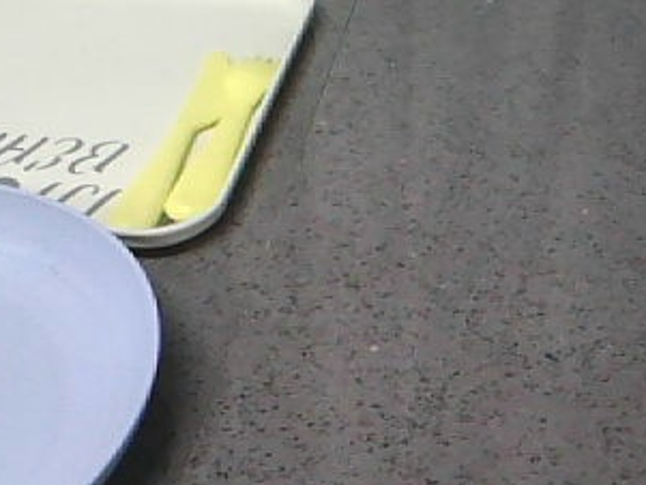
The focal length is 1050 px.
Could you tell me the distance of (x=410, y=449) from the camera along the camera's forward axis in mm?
363

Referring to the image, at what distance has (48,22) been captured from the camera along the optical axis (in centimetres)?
62.9

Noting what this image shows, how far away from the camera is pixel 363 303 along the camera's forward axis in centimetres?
42.6

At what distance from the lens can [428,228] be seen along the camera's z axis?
465 millimetres

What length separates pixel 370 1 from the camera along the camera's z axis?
0.655 metres

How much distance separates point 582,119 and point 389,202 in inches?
4.91

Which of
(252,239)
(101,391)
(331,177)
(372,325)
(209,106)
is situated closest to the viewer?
(101,391)

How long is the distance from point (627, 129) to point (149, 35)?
27.3 centimetres

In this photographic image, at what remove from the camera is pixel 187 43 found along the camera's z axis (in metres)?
0.603

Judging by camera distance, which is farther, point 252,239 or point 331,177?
point 331,177

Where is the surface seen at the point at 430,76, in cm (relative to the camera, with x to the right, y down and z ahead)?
(5.8, -9.0, 57.7)

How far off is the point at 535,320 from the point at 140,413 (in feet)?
0.541

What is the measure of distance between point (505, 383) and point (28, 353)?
17.9 cm

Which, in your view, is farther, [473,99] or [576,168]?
[473,99]

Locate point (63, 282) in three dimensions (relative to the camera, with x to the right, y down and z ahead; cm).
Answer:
(-10.2, 1.6, 41.8)

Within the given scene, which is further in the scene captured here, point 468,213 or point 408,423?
point 468,213

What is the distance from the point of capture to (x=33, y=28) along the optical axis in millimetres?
621

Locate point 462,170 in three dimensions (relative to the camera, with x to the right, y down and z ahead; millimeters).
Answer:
(66, -34, 503)

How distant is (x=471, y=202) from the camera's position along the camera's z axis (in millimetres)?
481

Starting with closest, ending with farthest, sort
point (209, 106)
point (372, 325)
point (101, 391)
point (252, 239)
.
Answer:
point (101, 391)
point (372, 325)
point (252, 239)
point (209, 106)

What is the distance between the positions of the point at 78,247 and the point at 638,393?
0.221 meters

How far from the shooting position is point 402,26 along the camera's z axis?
0.625 m

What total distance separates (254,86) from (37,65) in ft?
0.416
